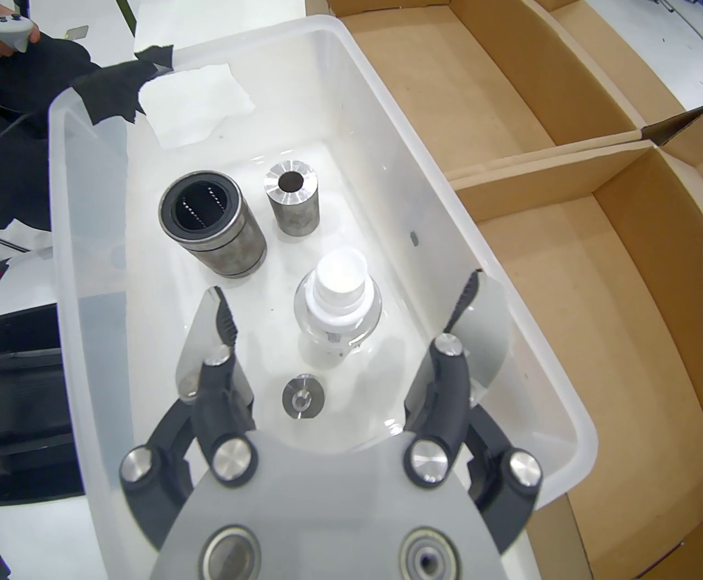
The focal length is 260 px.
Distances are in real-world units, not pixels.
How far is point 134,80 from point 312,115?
5.16 inches

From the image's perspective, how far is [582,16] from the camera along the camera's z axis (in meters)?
0.339

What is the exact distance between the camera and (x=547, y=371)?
0.348 ft

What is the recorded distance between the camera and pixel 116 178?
0.193 metres

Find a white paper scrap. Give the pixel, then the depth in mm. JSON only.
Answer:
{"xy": [193, 105], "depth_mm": 186}

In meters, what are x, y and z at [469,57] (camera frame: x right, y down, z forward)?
(0.154, -0.268, 0.299)

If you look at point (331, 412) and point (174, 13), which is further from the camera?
point (174, 13)

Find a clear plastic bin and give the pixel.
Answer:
(457, 218)

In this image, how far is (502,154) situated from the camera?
0.843ft

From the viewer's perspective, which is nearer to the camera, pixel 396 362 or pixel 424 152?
pixel 424 152

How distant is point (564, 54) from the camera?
0.743 feet

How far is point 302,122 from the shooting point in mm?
234

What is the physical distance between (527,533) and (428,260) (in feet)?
0.655

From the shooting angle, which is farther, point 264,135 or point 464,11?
point 464,11

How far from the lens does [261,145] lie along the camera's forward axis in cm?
23.9

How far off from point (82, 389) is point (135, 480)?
0.065 meters

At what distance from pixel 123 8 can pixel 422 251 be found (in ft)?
3.686

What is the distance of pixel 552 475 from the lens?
97mm

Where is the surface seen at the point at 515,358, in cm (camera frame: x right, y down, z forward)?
(8.2, 3.8, 12.0)

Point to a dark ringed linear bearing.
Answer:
(210, 224)

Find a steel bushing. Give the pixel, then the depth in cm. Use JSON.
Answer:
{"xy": [291, 201], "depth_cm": 18.2}

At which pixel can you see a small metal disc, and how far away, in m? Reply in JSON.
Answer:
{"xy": [303, 395], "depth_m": 0.147}
